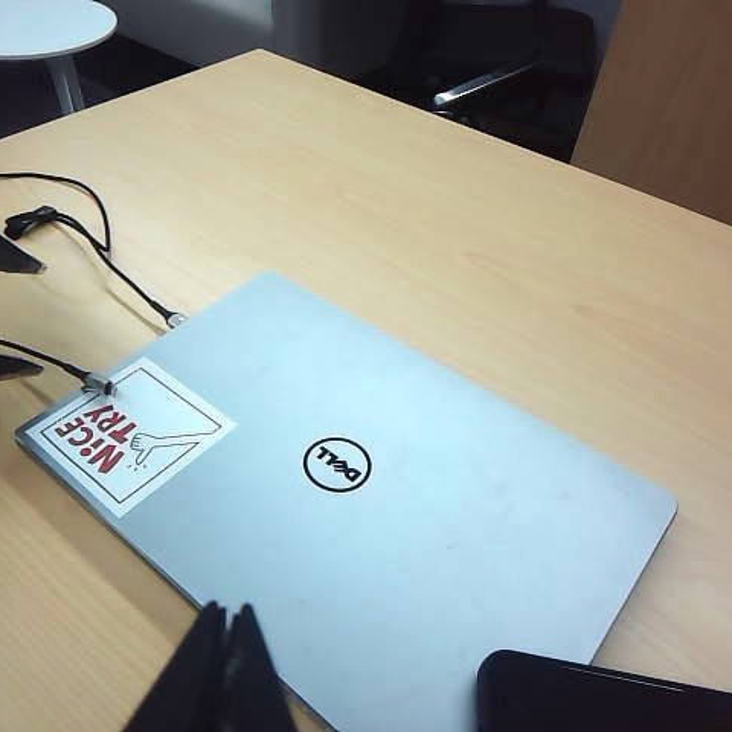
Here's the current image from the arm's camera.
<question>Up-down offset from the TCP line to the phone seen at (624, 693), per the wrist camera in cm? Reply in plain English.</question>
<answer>That's 20.7 centimeters down, gripper frame.</answer>
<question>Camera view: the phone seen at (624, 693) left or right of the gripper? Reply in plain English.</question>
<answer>Right, as far as I can tell.</answer>
